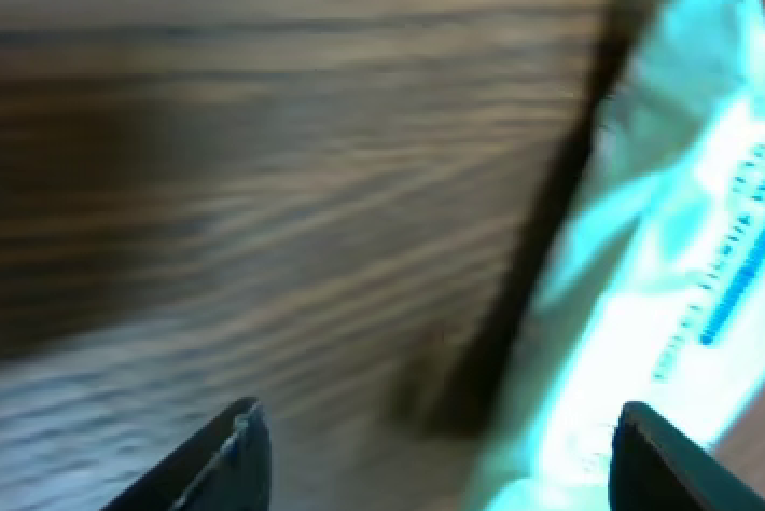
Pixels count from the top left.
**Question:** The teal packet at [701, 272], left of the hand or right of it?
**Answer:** right

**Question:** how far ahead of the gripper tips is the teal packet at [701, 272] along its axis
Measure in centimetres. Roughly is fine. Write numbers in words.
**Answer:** four centimetres

